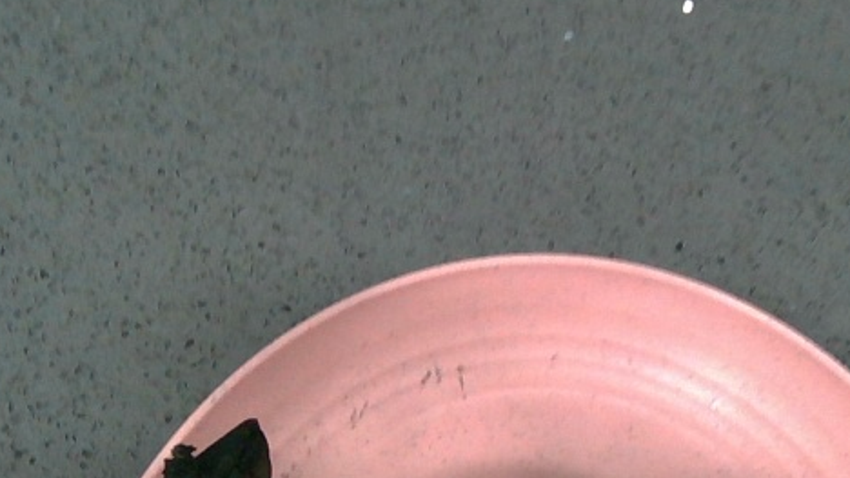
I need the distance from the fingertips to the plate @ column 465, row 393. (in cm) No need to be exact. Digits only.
10
